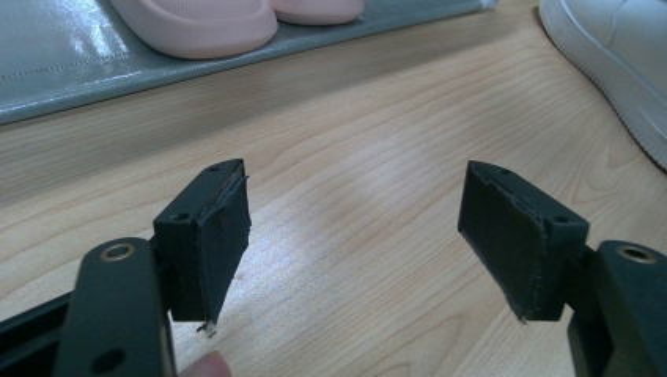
<question>How far is pixel [419, 79] from me, looking through this camera?
(A) 48 cm
(B) 27 cm
(C) 16 cm
(D) 9 cm</question>
<answer>B</answer>
<question>How far is pixel [568, 153] from me, looking through this camera?
(A) 28 cm
(B) 170 cm
(C) 51 cm
(D) 93 cm</question>
<answer>A</answer>
<question>How far is pixel [335, 307] from me, looking through this camera?
(A) 8 cm
(B) 32 cm
(C) 16 cm</question>
<answer>C</answer>
<question>How far is pixel [49, 159] from me, looking through this camera?
(A) 4 cm
(B) 32 cm
(C) 16 cm
(D) 8 cm</question>
<answer>C</answer>
<question>How far is pixel [403, 341] from me, looking through this camera?
(A) 10 cm
(B) 16 cm
(C) 6 cm
(D) 26 cm</question>
<answer>B</answer>
<question>How far is pixel [132, 58] from me, looking through this camera?
(A) 44 cm
(B) 9 cm
(C) 4 cm
(D) 20 cm</question>
<answer>D</answer>
